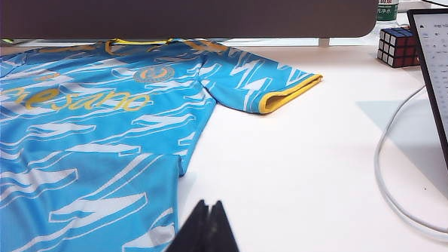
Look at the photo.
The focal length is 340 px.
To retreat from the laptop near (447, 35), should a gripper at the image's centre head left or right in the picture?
left
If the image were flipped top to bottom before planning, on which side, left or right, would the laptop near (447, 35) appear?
right
